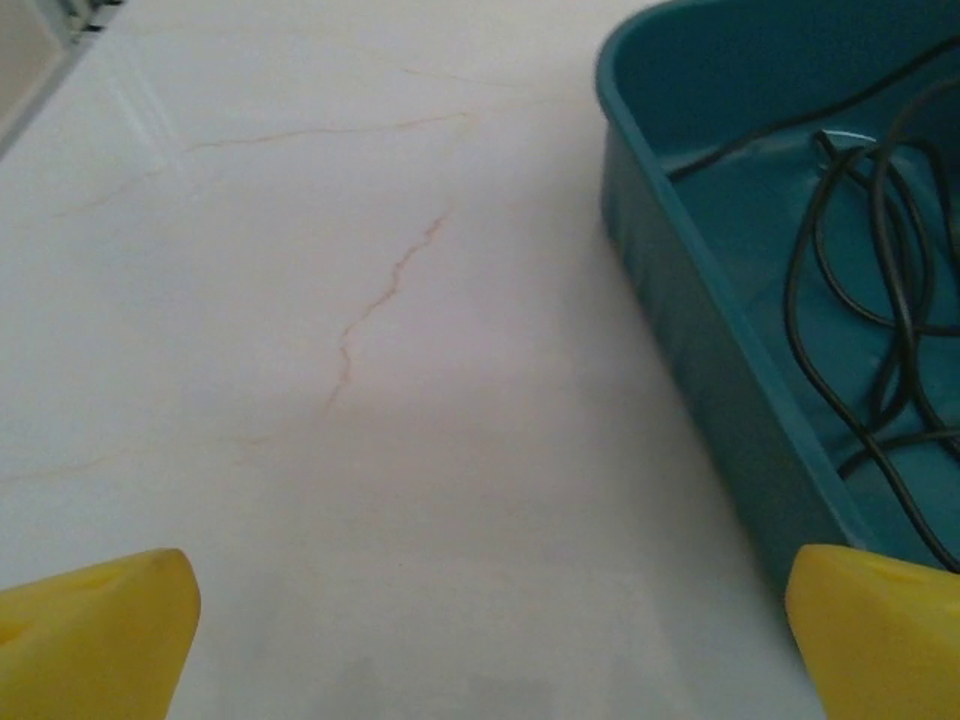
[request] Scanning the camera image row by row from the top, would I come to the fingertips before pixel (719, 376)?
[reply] no
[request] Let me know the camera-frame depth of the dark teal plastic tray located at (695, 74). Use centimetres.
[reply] roughly 21.8 cm
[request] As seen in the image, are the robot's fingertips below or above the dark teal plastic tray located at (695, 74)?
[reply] below
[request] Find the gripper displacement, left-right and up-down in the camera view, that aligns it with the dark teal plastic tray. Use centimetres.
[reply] right 7.7 cm and up 7.3 cm
